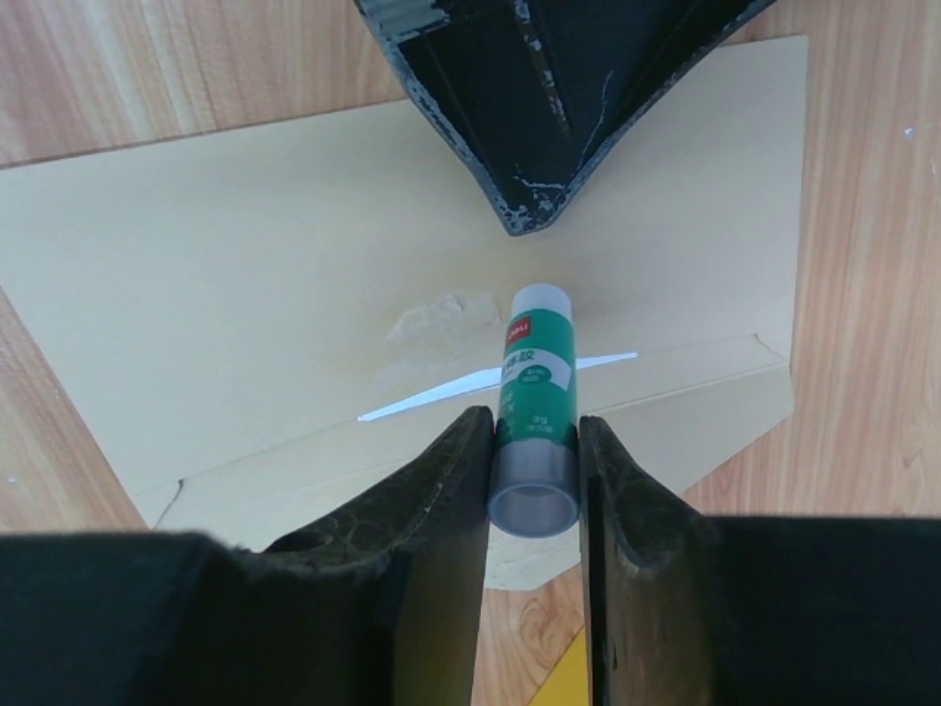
Q1. What's the actual width across the green-and-white glue stick seen at 532,489?
A1. 17 mm

Q2. I'd like the distance from the camera to the green-and-white glue stick seen at 532,489.
Options: 126 mm | 275 mm
A2. 126 mm

